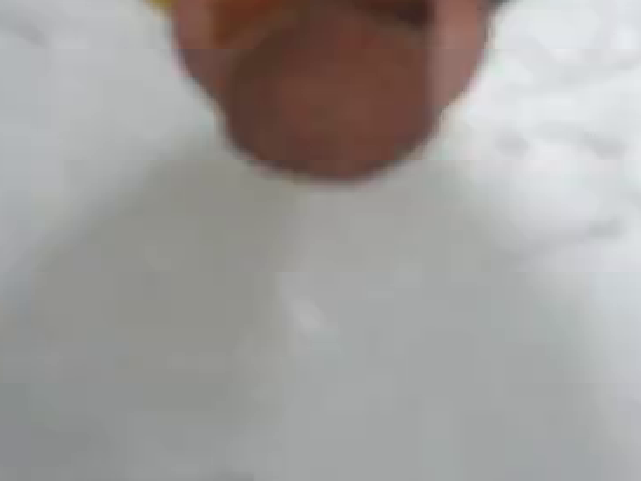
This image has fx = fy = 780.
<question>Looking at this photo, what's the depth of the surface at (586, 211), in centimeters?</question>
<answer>14.6</answer>
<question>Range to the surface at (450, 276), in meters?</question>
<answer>0.154</answer>
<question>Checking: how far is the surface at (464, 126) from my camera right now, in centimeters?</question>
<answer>14.2</answer>
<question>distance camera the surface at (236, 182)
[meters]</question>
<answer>0.151</answer>
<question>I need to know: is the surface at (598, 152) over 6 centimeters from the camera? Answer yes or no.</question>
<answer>Yes</answer>
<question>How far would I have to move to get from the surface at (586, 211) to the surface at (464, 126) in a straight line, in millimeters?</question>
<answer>29</answer>
